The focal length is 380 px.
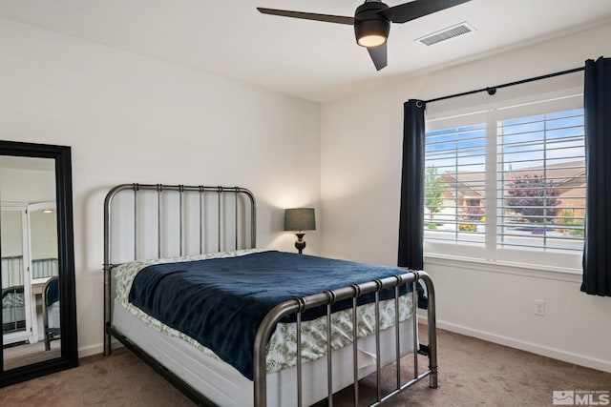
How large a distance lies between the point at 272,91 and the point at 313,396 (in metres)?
3.36

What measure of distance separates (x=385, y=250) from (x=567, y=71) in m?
2.25

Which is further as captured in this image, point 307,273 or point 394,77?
point 394,77

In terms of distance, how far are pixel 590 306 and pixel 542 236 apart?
1.91 ft

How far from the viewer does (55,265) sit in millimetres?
2789

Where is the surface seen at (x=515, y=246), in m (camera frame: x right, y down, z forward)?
(1.77, 0.36, 3.22)

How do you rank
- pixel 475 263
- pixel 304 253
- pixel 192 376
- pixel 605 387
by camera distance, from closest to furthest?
pixel 192 376
pixel 605 387
pixel 475 263
pixel 304 253

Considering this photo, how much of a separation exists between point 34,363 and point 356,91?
384 cm

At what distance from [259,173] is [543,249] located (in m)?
2.77

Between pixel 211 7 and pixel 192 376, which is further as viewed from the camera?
pixel 211 7

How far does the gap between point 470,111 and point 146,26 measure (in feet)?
9.17

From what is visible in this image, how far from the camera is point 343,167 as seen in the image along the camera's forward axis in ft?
15.1

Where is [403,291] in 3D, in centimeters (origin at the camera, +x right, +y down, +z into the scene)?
(61, 55, 239)

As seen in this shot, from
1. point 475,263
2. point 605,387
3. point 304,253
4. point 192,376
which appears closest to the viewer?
point 192,376

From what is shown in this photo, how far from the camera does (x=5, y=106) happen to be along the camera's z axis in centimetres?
268

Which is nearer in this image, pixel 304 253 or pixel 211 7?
pixel 211 7

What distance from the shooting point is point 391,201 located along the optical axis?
4.07 m

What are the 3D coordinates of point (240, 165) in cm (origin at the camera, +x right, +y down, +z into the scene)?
(-69, -40, 404)

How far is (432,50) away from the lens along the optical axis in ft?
10.6

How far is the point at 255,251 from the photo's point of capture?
3693 mm

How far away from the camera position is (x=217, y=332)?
1.80m

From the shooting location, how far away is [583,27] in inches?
110

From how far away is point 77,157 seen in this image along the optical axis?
2.98m
